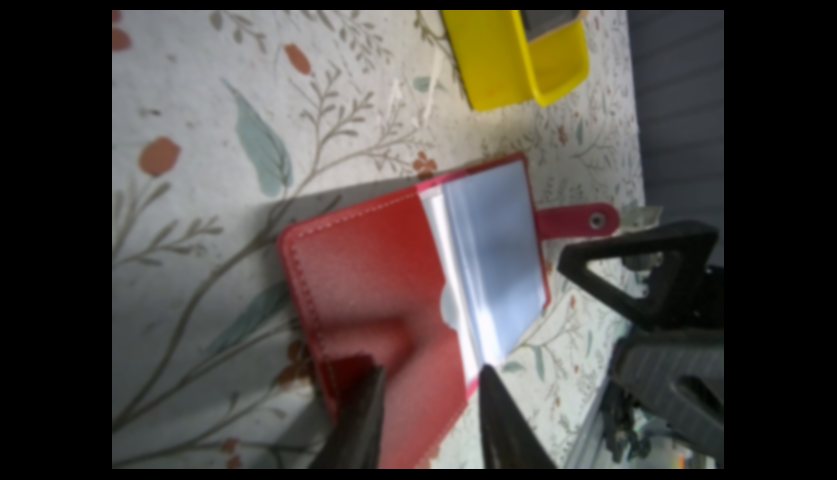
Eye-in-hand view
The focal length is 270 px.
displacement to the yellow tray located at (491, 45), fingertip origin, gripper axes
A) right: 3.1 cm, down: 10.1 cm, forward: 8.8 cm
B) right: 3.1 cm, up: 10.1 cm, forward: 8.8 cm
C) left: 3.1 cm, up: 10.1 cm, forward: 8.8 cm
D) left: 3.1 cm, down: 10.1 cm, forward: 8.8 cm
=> B) right: 3.1 cm, up: 10.1 cm, forward: 8.8 cm
